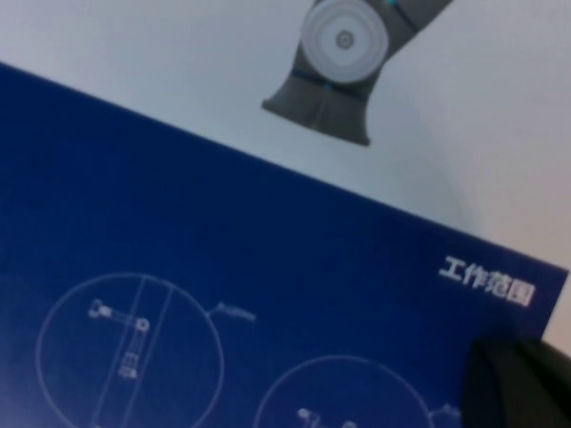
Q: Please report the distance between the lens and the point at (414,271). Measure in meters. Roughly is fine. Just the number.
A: 0.12
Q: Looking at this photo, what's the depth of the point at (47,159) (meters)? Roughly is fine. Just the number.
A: 0.12
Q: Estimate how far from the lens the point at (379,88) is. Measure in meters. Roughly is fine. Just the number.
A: 0.12
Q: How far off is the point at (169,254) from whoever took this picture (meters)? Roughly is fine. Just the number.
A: 0.12
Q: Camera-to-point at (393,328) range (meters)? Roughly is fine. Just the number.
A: 0.12
